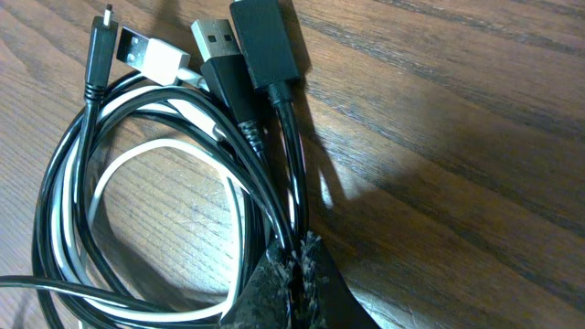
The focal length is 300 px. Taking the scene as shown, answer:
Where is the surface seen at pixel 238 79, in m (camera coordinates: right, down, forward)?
(-0.016, -0.025, 0.090)

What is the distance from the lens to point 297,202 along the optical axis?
0.088 meters

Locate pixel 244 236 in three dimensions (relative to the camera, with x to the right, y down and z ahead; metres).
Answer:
(-0.015, 0.024, 0.099)

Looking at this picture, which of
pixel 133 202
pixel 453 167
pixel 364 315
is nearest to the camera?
pixel 364 315

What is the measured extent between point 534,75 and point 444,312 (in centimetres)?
6.6

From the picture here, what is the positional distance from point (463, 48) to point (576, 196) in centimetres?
4.4

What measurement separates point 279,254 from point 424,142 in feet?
0.169

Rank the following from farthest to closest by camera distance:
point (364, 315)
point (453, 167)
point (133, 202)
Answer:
point (133, 202), point (453, 167), point (364, 315)

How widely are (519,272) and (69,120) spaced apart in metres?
0.187

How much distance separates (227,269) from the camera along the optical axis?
114 millimetres

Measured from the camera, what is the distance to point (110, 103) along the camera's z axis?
0.116 metres

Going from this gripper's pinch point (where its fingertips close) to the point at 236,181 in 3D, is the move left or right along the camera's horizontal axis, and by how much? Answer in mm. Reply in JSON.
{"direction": "left", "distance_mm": 17}

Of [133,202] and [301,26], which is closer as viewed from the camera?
[301,26]

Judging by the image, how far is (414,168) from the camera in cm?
8.3

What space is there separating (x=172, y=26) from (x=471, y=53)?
101 mm

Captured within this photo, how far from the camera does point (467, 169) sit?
7.8cm

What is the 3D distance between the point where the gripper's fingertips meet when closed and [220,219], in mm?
34

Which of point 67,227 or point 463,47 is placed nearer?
point 463,47

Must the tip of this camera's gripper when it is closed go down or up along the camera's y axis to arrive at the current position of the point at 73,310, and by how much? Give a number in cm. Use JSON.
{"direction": "down", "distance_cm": 3.0}

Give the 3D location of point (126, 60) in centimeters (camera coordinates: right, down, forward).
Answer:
(-5.9, -3.7, 10.7)

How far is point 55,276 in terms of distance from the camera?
13.2cm

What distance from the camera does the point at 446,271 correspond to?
8.2 cm

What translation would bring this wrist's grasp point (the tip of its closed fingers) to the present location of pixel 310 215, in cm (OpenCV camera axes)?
(0.7, -1.8, 0.2)

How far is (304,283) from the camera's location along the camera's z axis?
0.078 metres

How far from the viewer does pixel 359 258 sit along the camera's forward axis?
9.2 centimetres

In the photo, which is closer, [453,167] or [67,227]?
[453,167]

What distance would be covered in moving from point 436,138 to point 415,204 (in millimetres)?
19
